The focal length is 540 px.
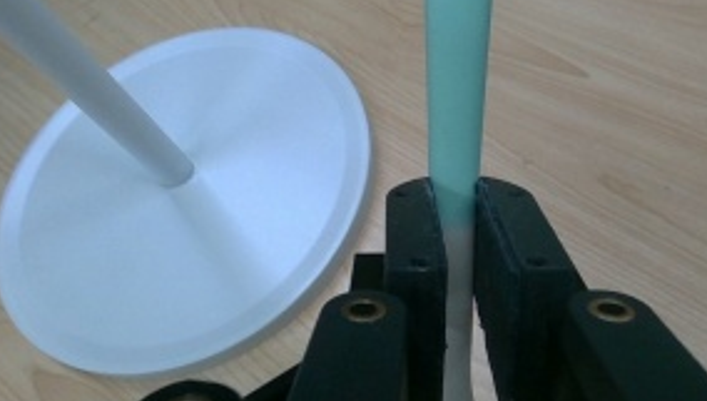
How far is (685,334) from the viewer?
20.7 centimetres

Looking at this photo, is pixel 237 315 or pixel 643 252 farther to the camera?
pixel 237 315

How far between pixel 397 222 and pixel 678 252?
0.190 meters

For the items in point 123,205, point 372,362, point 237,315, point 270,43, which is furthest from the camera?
point 270,43

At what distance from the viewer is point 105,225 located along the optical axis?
0.292 m

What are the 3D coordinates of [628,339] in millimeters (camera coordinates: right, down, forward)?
(33, 17, 62)

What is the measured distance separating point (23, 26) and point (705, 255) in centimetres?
27.9

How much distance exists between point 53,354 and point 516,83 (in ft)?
0.865

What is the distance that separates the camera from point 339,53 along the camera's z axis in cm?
32.6

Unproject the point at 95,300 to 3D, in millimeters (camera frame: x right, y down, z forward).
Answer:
(-122, 47, 272)

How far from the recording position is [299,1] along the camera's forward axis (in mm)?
357

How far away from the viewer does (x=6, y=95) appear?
1.245 ft

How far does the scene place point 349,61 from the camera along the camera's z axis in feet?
1.054

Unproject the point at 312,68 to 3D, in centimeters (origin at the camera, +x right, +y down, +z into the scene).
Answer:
(-2.3, -7.5, 30.9)

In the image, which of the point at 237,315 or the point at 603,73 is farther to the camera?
the point at 603,73

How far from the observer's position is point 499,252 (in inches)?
3.23

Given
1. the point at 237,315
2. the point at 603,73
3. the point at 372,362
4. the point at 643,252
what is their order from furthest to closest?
the point at 603,73 > the point at 237,315 > the point at 643,252 > the point at 372,362

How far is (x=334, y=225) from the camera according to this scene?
0.852 ft

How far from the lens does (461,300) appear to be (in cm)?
11.3

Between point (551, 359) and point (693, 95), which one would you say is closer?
point (551, 359)

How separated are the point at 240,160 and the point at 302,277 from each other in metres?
0.077

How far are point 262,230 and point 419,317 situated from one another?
0.198 meters

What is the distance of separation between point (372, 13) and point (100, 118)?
172mm
